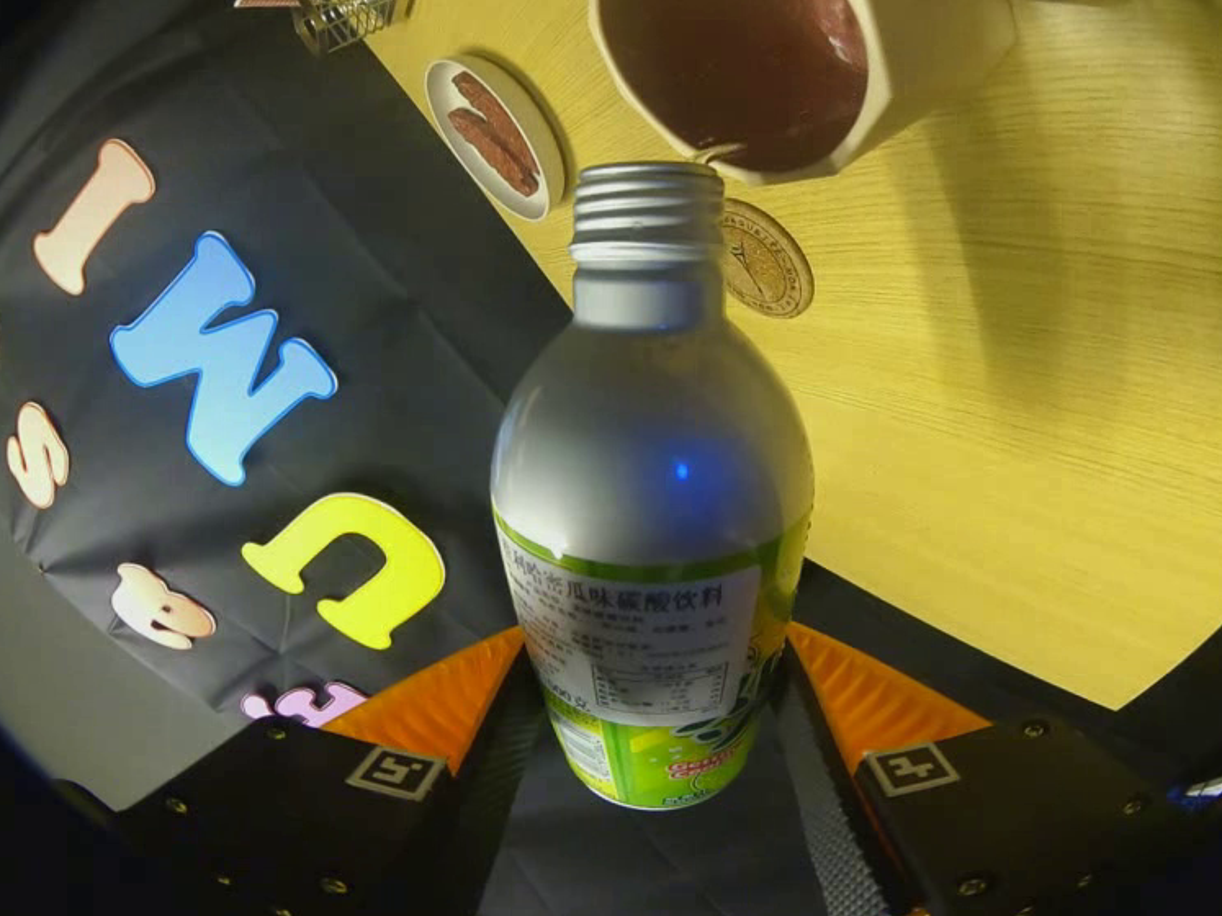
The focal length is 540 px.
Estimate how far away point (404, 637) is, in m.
0.809
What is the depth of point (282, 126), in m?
0.521
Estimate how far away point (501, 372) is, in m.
0.761
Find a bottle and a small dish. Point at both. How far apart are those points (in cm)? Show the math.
Bottle: at (651, 498), depth ≈ 8.0 cm
Small dish: at (493, 134), depth ≈ 40.1 cm
Offset in the image plane ≈ 34.2 cm
Depth offset = 40.1 - 8.0 = 32.1 cm
Distance = sqrt(offset in the image plane^2 + depth offset^2) = sqrt(34.2^2 + 32.1^2) = 46.9 cm
